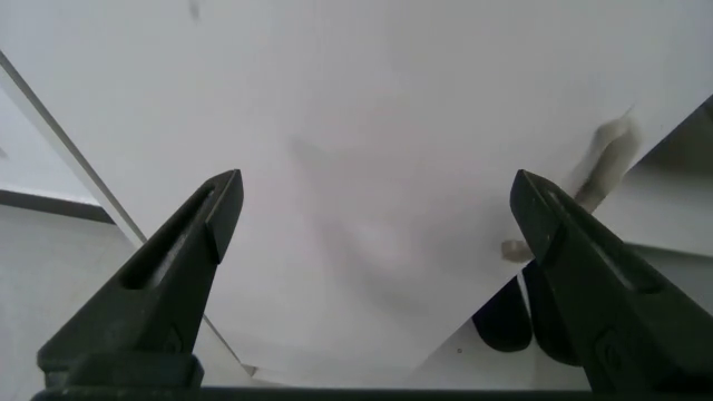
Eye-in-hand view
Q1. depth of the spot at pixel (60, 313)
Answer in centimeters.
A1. 64.8

